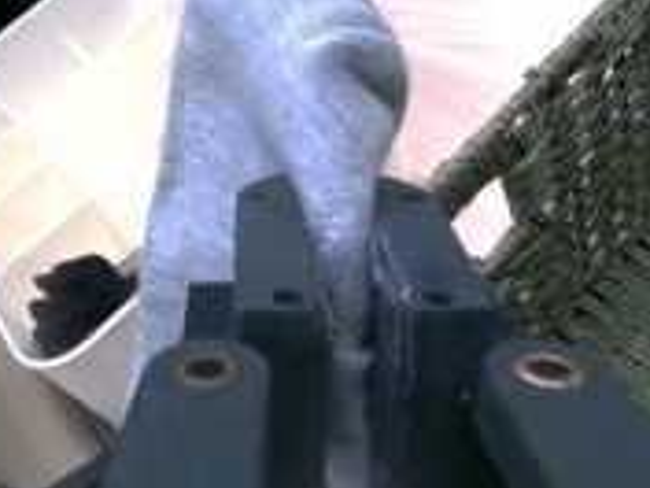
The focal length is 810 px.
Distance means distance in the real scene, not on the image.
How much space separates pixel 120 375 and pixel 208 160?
206mm

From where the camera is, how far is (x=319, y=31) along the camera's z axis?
0.104 metres

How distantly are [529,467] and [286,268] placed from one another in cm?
3.2

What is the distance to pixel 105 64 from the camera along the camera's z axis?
49.8 centimetres

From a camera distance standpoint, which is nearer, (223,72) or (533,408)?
(533,408)

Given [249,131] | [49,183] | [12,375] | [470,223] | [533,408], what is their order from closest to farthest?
[533,408] < [249,131] < [470,223] < [12,375] < [49,183]

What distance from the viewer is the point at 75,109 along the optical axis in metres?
0.495

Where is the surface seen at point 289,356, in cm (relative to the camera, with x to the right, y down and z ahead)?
(-0.4, 1.1, 8.0)

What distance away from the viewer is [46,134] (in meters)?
0.490

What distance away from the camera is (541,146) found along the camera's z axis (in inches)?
9.98

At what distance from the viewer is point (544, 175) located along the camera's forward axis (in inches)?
10.28

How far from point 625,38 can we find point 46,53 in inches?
15.45

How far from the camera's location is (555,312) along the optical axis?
308 millimetres

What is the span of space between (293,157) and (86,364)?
22.7cm

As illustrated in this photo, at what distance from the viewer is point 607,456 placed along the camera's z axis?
0.064m

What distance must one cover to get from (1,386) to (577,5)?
36.6 centimetres

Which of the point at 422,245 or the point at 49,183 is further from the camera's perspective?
the point at 49,183

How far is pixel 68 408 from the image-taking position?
385mm

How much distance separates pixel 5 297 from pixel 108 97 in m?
0.191

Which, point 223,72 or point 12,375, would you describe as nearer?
point 223,72

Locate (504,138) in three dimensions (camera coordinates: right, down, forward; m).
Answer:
(0.053, -0.032, 0.245)

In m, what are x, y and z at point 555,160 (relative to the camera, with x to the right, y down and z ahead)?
(0.074, -0.027, 0.265)

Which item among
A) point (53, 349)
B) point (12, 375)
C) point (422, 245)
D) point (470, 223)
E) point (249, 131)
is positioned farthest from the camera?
point (12, 375)
